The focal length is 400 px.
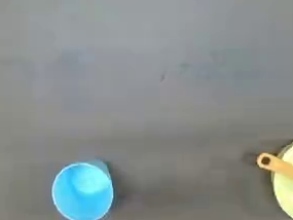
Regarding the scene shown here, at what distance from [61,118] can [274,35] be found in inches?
12.23

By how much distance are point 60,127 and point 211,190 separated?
233mm

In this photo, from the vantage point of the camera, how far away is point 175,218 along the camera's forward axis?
22.52 inches

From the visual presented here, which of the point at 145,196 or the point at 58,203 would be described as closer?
the point at 58,203

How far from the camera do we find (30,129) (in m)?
0.554

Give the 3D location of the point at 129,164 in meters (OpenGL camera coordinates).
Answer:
(-0.025, -0.079, -0.563)

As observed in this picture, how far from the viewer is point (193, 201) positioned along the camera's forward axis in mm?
570

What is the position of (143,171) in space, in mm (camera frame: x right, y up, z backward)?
(-5, -87, -564)

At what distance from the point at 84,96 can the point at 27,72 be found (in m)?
0.087

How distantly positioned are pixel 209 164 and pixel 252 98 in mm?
109

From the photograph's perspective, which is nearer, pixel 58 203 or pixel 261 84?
pixel 58 203

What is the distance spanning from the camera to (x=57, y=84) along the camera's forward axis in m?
0.550

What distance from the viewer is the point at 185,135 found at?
1.841 ft

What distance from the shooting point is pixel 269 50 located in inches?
21.83

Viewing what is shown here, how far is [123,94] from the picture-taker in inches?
21.80

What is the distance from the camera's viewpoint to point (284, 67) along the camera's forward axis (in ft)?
1.827

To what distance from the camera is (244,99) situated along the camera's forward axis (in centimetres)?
55.9

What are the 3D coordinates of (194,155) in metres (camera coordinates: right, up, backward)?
(0.067, -0.065, -0.564)

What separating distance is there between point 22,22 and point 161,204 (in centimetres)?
32.2

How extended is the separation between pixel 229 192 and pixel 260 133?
0.094m

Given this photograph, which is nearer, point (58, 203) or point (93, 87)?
point (58, 203)
